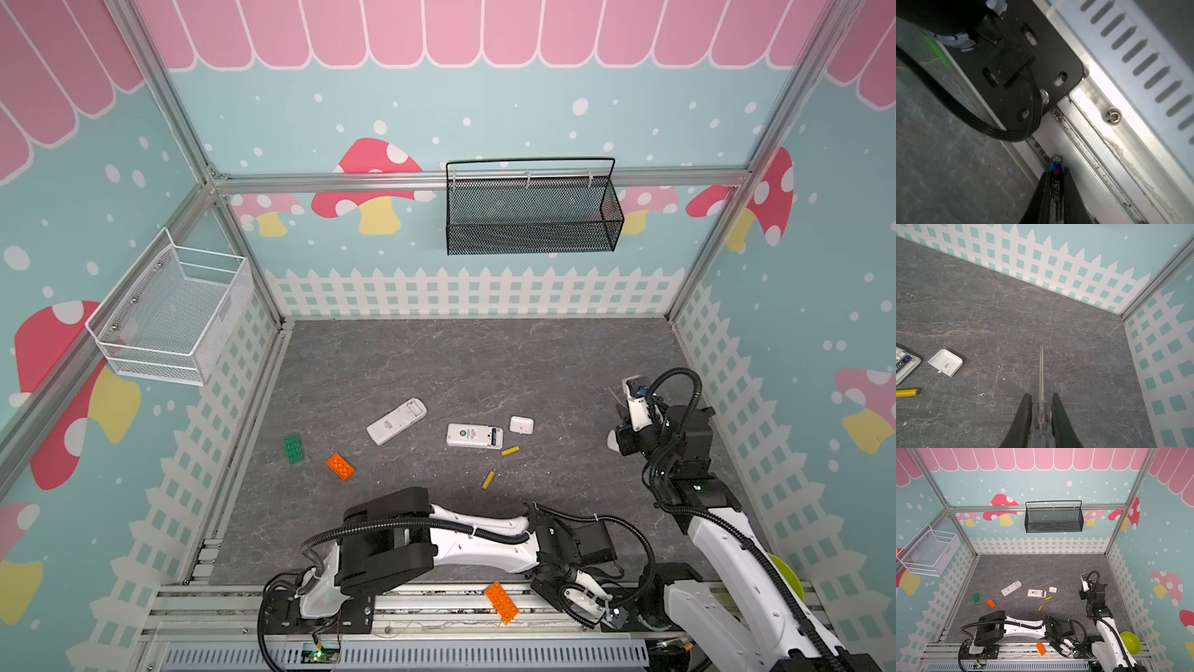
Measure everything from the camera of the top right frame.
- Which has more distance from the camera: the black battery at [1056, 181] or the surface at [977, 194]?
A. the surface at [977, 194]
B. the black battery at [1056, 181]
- A
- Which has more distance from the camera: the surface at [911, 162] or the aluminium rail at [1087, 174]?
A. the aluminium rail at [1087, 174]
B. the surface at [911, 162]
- B
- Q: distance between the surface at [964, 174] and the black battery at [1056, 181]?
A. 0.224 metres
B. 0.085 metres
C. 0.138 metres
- B
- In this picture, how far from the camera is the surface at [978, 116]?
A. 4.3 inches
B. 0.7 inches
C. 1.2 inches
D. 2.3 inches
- A
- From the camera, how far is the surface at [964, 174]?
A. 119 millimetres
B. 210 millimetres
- A
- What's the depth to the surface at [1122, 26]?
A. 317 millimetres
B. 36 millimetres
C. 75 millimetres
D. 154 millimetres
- C
